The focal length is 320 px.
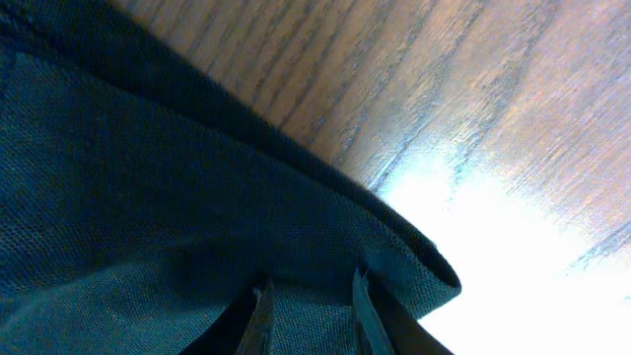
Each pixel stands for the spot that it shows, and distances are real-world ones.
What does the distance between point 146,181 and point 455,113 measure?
8.4cm

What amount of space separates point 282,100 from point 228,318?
53 mm

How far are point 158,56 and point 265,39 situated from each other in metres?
0.027

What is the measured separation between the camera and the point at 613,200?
9.2 cm

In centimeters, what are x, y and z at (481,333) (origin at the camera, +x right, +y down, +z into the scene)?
(5.7, 5.3, 10.6)

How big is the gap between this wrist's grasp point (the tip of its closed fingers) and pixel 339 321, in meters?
0.013

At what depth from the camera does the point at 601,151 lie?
0.288 ft

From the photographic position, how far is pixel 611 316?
105mm

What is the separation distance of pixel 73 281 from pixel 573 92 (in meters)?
0.149

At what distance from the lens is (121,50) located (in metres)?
0.079

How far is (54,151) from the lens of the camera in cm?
8.3

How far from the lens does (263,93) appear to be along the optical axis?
8.2cm

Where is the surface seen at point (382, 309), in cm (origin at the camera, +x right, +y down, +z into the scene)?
(1.5, 2.9, 7.0)

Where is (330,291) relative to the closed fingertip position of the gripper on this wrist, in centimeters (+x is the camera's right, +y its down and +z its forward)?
(0.6, 0.0, 0.1)

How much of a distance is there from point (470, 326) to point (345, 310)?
1.74 inches

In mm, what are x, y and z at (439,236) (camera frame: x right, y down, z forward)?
(38, 18, 95)

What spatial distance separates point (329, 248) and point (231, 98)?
4.9 centimetres

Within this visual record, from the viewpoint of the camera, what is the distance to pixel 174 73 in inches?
3.15

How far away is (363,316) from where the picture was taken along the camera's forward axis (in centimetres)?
7.5

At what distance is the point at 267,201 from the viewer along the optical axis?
0.290ft

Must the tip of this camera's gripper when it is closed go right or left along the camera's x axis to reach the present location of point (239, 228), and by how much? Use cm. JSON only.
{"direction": "left", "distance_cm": 2.1}
